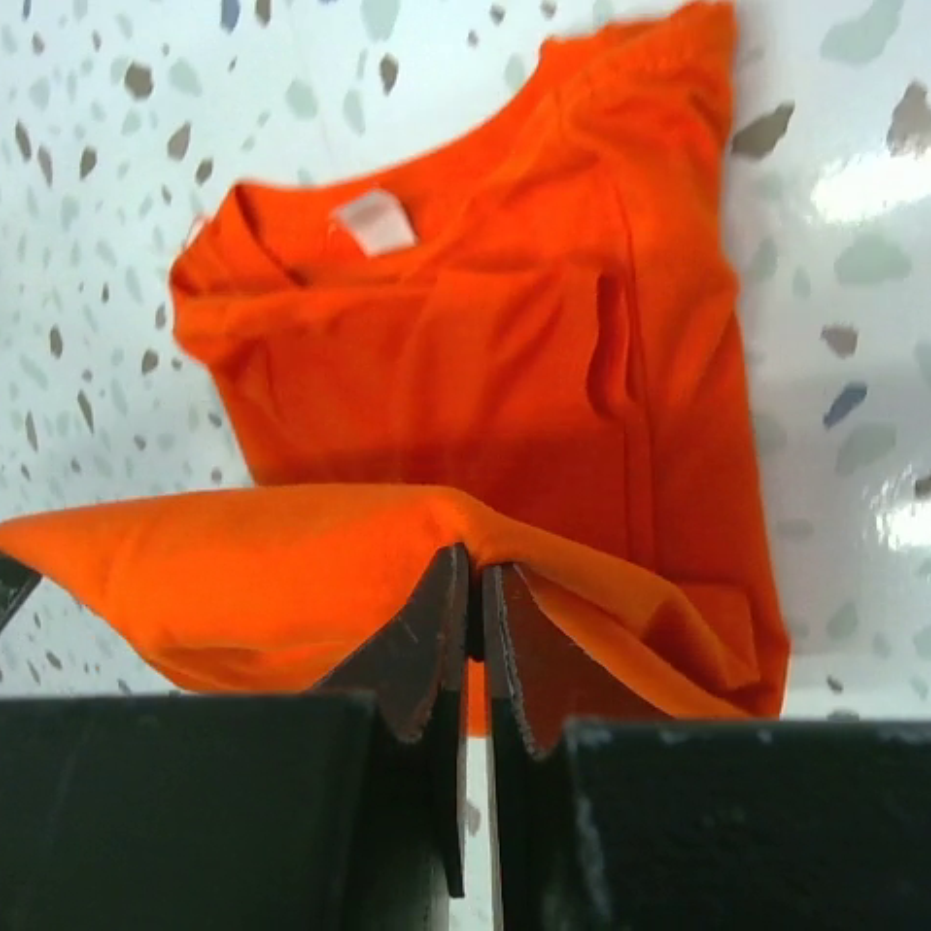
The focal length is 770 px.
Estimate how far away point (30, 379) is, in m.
0.484
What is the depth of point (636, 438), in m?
0.259
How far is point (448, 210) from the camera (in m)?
0.282
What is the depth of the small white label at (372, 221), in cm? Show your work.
True span ≈ 2.4 cm
Edge pixels: (360, 196), (387, 252)
Span in pixels = √((387 − 360)² + (252 − 196)²) = 62 px
Distance from the camera = focal length × true span ÷ span in pixels = 770 × 2.4 ÷ 62 = 29.8 cm
